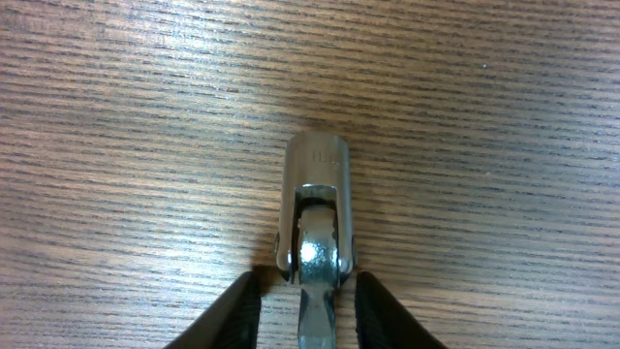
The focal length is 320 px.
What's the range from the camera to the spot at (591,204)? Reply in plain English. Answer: Around 91 mm.
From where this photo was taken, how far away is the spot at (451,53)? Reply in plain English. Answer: 80 mm.
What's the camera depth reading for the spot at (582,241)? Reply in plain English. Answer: Close to 94 mm.
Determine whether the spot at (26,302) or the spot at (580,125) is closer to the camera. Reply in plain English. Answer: The spot at (580,125), it seems.
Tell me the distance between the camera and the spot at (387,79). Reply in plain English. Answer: 83 mm or so.
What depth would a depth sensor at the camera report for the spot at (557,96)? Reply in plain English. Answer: Looks like 83 mm.
